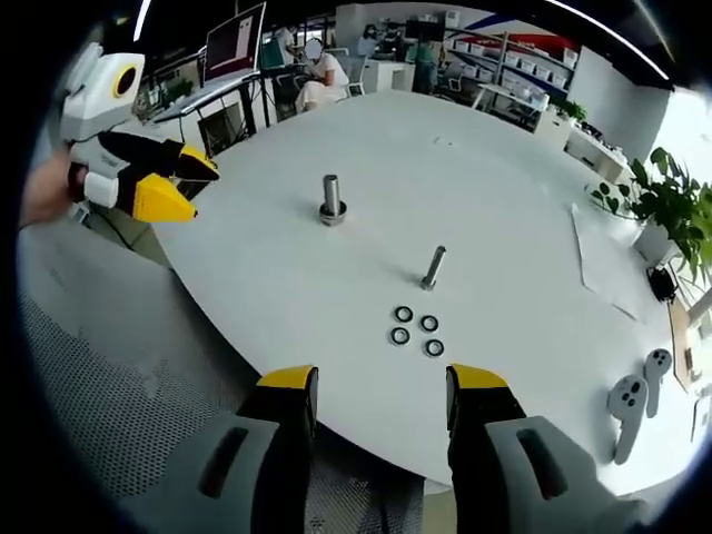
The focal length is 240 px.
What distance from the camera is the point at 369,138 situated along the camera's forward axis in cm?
49.7

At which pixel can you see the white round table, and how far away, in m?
(501, 223), 0.334 m

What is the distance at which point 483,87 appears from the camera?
2023 mm

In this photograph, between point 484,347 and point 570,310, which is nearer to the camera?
point 484,347

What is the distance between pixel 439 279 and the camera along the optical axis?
10.40 inches

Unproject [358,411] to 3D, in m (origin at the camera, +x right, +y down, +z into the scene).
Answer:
(-0.013, 0.127, 0.176)

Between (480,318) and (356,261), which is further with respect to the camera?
(356,261)

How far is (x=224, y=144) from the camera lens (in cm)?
209.8

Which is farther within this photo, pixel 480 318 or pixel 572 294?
pixel 572 294

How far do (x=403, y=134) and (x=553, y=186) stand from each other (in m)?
0.417

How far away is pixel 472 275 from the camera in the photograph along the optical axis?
270mm

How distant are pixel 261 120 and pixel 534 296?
8.223 feet

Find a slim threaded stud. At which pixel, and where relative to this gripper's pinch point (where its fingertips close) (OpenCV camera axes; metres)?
(433, 268), offset (0.049, -0.052, 0.104)

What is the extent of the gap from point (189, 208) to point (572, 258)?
49.9 centimetres

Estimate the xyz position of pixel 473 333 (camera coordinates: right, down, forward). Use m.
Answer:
(0.105, 0.071, 0.224)

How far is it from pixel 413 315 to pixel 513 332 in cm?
12.0

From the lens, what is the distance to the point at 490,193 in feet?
1.260

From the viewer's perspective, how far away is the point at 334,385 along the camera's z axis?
7.45 inches

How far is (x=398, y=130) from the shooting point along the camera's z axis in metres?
0.539
